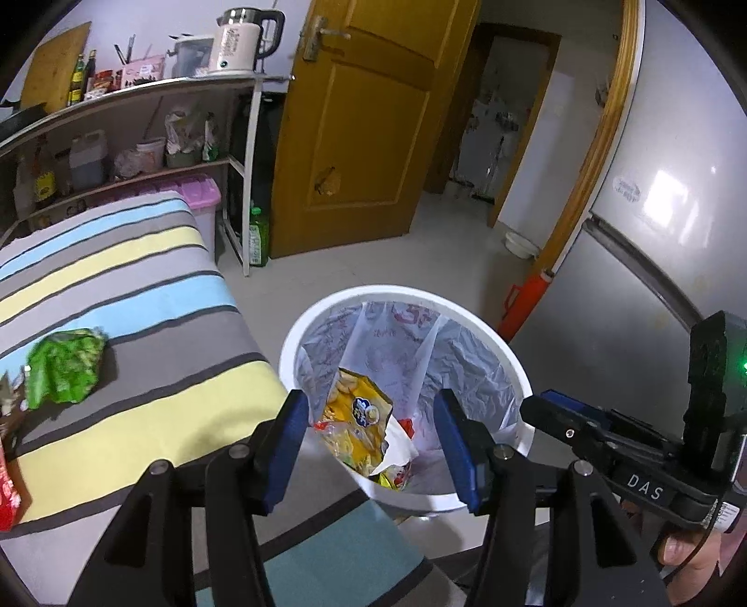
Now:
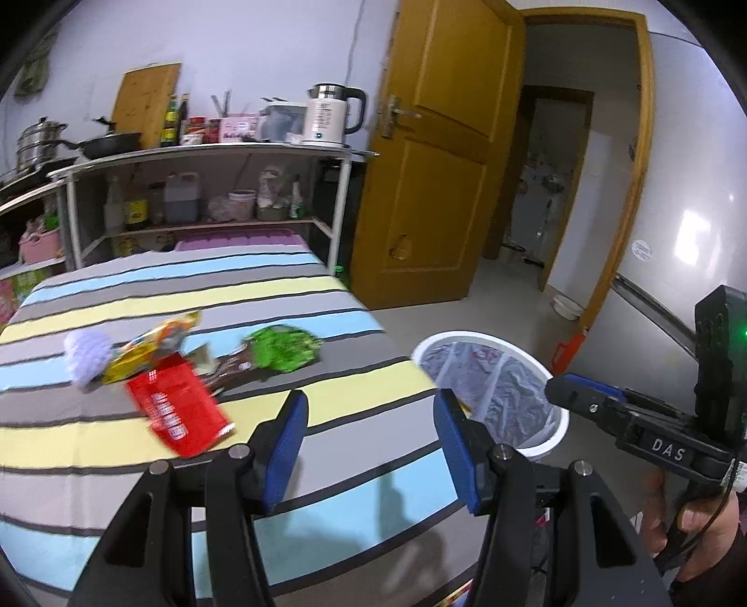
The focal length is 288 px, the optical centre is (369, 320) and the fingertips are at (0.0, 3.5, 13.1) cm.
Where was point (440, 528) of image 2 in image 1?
out of view
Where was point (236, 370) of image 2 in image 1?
[19, 413]
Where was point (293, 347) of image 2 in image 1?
[75, 364]
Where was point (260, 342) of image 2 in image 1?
[32, 367]
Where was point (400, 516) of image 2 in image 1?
out of view
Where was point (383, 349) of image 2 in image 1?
[217, 343]
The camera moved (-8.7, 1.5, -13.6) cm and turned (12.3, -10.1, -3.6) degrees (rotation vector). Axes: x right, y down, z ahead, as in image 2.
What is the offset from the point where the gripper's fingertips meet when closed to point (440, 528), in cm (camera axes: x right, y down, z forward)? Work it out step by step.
In image 1: out of view, so can't triangulate
Estimated depth ≈ 14.7 cm
Right of the camera ≈ 4.6 cm
Down from the camera ≈ 13.6 cm
From the fingertips = (right, down, depth) - fingertips = (4.6, 13.6, 14.7) - (0.0, 3.5, 13.1) = (4.6, 10.1, 1.6) cm
Between the fingers? no
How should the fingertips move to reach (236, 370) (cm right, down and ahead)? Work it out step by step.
In image 1: (19, 413)
Lens distortion: too large to triangulate
Estimated depth ≈ 21.8 cm
Right of the camera ≈ -11.1 cm
Down from the camera ≈ 4.2 cm
From the fingertips = (right, down, depth) - fingertips = (-11.1, 4.2, 21.8) - (0.0, 3.5, 13.1) = (-11.1, 0.7, 8.7) cm
Between the fingers? no
